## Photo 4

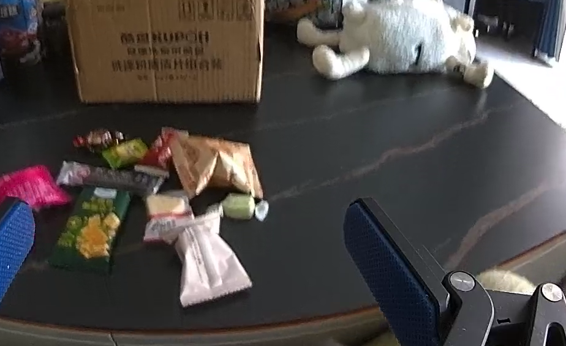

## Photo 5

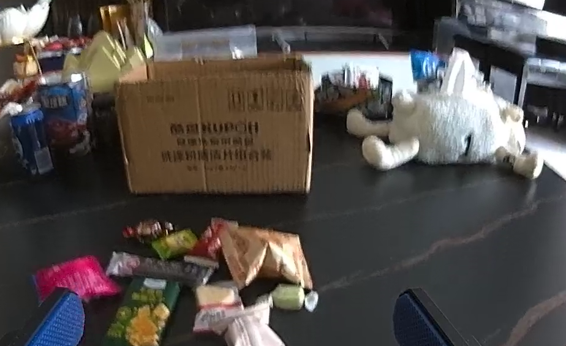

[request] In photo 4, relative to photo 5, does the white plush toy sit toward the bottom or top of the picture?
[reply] top
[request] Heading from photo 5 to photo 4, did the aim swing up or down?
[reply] down
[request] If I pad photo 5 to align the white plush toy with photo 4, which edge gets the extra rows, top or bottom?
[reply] bottom
